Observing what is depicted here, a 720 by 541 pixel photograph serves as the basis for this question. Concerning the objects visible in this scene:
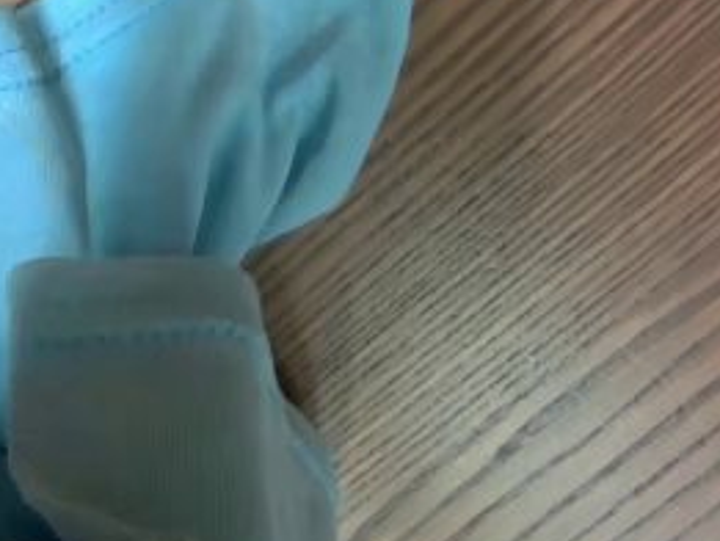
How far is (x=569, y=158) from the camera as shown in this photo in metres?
0.212

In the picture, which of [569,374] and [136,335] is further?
[569,374]

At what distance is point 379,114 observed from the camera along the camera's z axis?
0.199 m

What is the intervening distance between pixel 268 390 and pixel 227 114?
0.064 m

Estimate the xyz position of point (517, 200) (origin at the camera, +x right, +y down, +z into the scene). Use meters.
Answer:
(0.034, -0.016, 0.214)

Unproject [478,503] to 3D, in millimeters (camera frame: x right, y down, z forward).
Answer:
(29, 60, 239)

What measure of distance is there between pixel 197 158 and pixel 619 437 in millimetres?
128

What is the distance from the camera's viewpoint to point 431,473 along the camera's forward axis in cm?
23.4

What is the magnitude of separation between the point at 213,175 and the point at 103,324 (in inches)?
1.64

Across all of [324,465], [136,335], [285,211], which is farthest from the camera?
[324,465]

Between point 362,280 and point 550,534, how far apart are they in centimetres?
8.8

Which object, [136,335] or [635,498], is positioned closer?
[136,335]

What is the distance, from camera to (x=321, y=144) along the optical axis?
0.652 feet

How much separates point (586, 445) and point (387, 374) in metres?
0.055

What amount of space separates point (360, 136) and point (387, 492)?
9.3 centimetres

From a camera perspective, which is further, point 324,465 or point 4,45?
point 324,465

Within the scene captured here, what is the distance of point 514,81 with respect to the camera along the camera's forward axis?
204mm

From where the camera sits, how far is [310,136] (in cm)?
19.8

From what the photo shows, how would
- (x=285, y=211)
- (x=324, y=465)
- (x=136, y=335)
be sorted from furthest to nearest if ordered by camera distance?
(x=324, y=465), (x=285, y=211), (x=136, y=335)

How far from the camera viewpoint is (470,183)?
0.210 metres

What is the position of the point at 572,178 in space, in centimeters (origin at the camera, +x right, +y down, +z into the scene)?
(4.6, -2.1, 21.4)

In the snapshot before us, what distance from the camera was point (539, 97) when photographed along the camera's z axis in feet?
0.678

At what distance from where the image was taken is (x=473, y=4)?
19.7 cm
